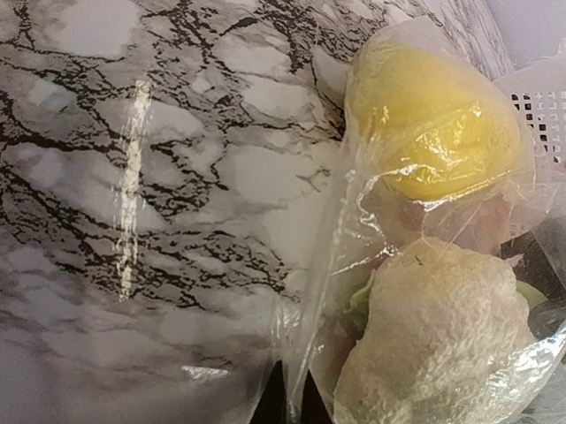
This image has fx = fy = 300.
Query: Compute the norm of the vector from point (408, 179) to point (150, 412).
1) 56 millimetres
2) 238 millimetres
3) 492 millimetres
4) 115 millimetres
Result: 4)
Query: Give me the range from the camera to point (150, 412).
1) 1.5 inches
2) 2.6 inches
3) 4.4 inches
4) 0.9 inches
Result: 2)
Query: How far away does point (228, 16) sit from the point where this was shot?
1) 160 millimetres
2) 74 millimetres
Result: 2)
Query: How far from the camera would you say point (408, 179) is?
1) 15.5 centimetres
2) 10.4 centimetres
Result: 2)
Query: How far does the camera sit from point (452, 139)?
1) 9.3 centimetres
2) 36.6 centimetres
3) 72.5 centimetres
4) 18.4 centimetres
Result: 1)
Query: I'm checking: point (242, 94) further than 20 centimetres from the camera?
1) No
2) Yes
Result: 1)
